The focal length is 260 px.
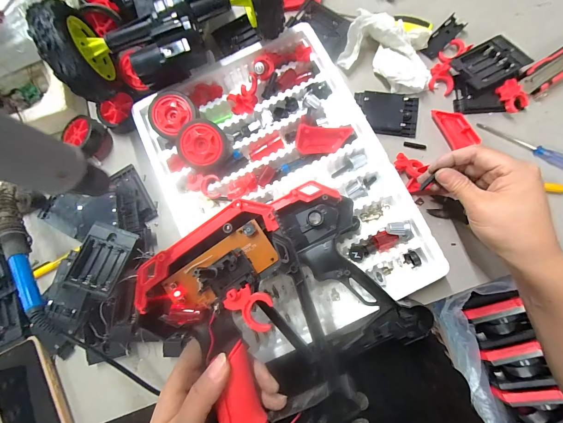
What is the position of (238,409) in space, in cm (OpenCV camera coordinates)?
(-3.2, 15.0, 19.9)

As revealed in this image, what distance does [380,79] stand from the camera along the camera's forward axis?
354mm

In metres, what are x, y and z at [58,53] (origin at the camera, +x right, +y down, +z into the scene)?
(-0.214, -0.151, 0.252)

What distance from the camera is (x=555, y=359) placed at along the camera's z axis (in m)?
0.256

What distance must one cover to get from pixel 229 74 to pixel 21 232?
0.300 metres

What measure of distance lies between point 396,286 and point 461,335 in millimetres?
318

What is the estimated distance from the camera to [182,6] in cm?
26.6

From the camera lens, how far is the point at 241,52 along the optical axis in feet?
1.098

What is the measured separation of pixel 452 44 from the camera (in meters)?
0.349

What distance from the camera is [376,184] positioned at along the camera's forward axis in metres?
0.324

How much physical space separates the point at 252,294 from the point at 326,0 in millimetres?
418

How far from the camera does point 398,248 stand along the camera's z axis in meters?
0.297

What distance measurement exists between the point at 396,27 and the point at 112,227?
42.4 cm

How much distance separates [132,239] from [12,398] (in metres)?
1.026

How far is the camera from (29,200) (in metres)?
0.352

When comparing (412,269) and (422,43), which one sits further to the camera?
(422,43)

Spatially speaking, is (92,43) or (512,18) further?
(512,18)

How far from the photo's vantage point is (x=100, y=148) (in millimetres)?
376

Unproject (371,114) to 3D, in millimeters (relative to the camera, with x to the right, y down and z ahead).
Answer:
(115, -124, 336)

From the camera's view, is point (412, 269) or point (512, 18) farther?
point (512, 18)

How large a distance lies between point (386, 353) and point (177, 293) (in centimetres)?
27.9
